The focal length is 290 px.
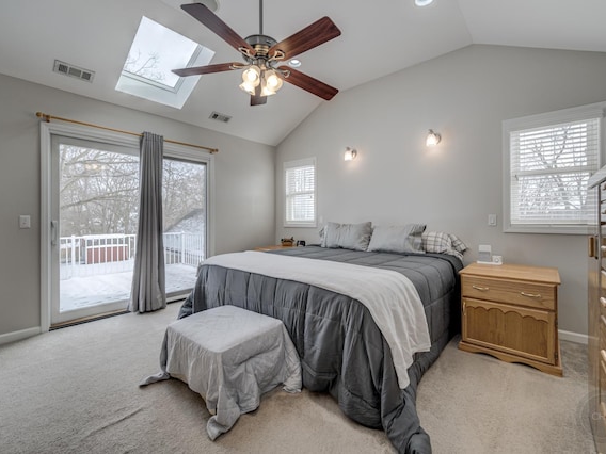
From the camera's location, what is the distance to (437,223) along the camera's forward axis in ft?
11.4

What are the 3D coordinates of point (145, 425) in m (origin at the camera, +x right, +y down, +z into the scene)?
(-0.90, 1.14, 1.63)

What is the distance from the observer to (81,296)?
136 inches

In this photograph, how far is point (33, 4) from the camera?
7.83 feet

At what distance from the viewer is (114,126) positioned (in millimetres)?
3445

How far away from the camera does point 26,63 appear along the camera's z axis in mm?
2727

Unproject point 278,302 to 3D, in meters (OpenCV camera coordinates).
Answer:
(-0.18, 0.56, 2.14)

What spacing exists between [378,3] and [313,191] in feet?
8.61

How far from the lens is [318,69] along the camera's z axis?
12.5ft

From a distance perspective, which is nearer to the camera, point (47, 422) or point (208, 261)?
point (47, 422)

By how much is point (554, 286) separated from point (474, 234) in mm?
1110

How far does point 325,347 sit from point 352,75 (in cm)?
361

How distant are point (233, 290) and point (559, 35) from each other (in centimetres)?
359

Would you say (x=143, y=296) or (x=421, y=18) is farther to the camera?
(x=143, y=296)

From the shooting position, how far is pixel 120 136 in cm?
348

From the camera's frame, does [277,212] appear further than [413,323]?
Yes

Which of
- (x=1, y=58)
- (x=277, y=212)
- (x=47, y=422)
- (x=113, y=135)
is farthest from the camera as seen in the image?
(x=277, y=212)

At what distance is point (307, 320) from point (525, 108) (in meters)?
3.02

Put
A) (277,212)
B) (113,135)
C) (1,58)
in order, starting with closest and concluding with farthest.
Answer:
(1,58) → (113,135) → (277,212)

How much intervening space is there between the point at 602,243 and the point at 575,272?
190cm

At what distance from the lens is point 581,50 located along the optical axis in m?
2.60

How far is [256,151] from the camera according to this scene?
507 cm

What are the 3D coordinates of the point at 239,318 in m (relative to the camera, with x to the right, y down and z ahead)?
(-0.46, 0.66, 2.08)
